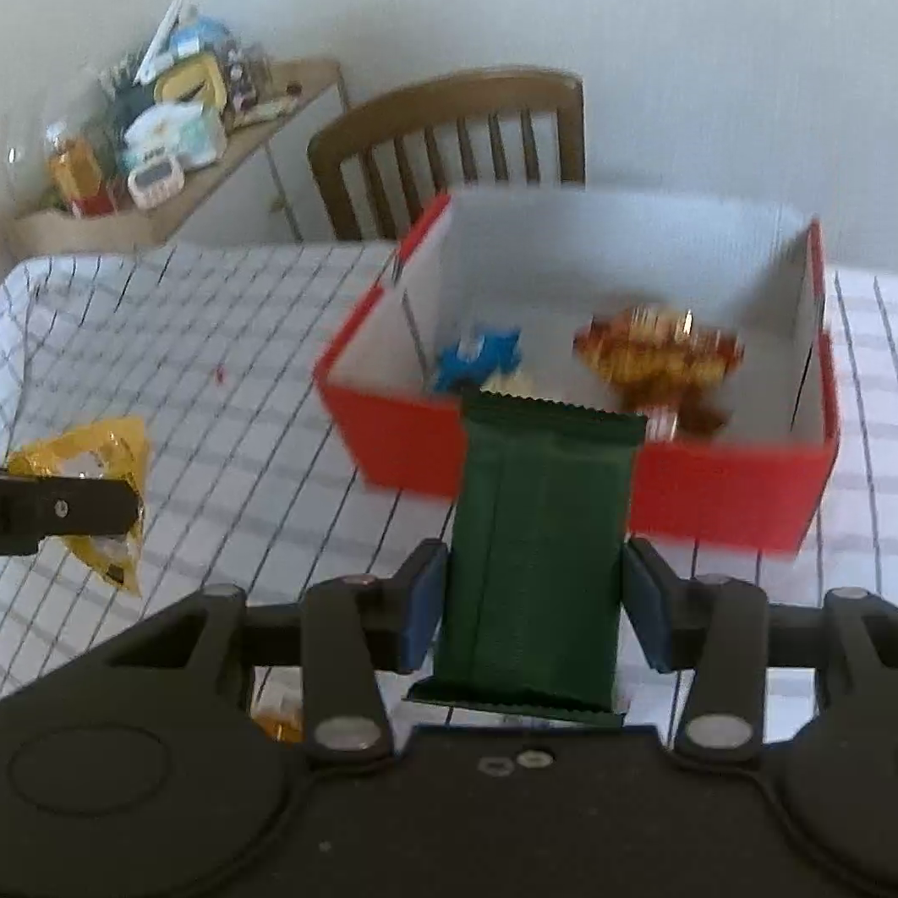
Question: If this photo were printed on thin paper and viewed from the back against a light, which side would the red box at (719,496) be on, left or right?
Answer: left

Question: With only the camera's flash lighting them and equally reflective surfaces, which should I tell someone will look dimmer, the red-orange packet at (654,357) or the dark green snack bar?
Answer: the red-orange packet

Question: Is the claim 'the red-orange packet at (654,357) is not on the left side of the photo' correct?
Answer: yes

